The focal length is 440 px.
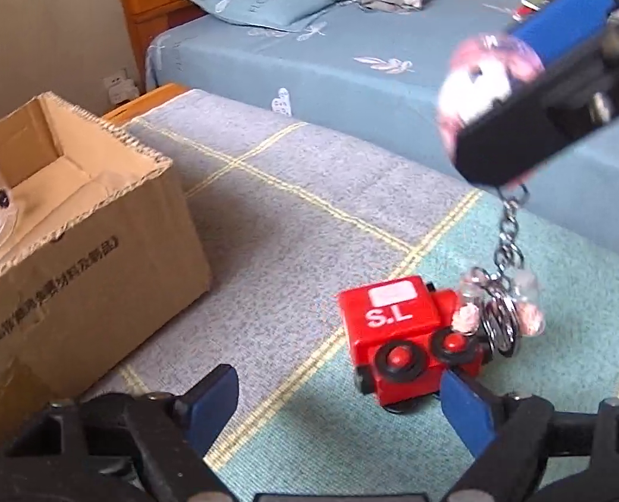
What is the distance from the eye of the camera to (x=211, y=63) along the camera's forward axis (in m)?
0.934

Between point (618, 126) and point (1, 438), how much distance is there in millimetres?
745

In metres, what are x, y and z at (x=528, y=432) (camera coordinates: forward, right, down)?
(0.077, 0.045, 0.037)

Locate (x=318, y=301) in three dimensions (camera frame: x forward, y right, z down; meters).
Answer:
(0.216, 0.004, 0.025)

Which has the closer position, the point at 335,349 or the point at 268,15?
the point at 335,349

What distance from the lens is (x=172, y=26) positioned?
112.8 cm

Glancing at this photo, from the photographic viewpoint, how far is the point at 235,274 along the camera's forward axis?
0.235 m

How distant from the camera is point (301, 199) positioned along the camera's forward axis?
0.276 meters

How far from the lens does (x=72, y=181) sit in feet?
1.009

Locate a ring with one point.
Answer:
(499,313)

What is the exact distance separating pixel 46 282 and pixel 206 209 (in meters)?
0.142

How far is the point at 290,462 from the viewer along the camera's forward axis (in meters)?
0.158

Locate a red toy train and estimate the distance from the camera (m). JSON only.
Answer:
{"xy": [399, 338], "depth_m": 0.147}

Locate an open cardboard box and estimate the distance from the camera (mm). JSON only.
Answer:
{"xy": [66, 249], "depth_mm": 150}

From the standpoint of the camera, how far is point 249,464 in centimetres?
15.9

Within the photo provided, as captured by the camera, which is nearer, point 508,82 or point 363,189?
point 508,82

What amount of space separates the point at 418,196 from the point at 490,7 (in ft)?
3.637

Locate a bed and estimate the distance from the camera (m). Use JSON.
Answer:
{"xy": [405, 48], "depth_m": 0.791}

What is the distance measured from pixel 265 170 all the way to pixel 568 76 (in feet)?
0.819

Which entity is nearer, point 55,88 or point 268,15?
point 268,15

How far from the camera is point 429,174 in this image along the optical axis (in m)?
0.285
